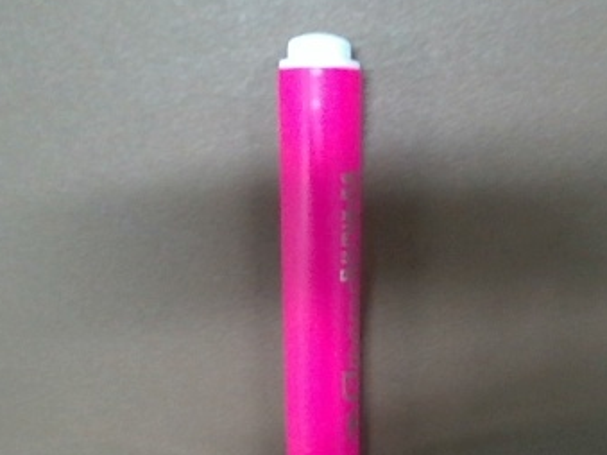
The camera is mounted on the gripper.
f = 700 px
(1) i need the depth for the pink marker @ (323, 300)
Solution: I'd estimate 12.6 cm.
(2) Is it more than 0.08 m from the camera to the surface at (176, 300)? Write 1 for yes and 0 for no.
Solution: 1
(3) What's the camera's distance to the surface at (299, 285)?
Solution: 12.7 cm or so.
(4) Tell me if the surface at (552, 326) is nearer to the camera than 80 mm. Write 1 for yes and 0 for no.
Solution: 0
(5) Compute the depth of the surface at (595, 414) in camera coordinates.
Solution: I'd estimate 13.7 cm.
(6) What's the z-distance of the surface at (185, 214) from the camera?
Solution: I'd estimate 13.8 cm.
